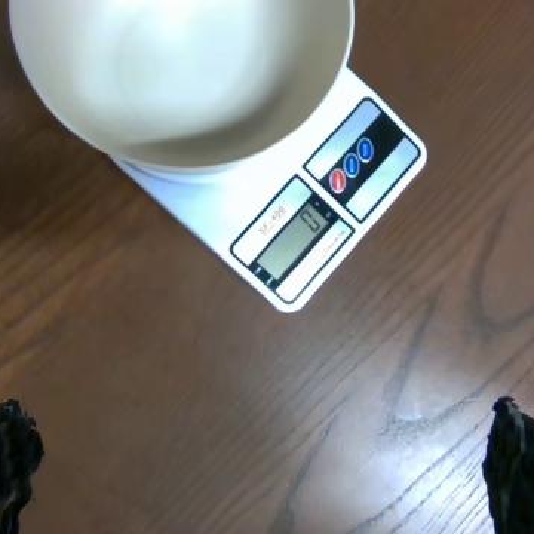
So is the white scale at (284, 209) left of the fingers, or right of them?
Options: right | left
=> right
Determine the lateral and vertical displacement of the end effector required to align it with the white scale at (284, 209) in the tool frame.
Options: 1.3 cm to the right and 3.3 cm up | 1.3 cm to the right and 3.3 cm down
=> 1.3 cm to the right and 3.3 cm down
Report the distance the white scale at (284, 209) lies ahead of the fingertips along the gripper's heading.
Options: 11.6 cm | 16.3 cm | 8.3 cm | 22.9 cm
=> 22.9 cm
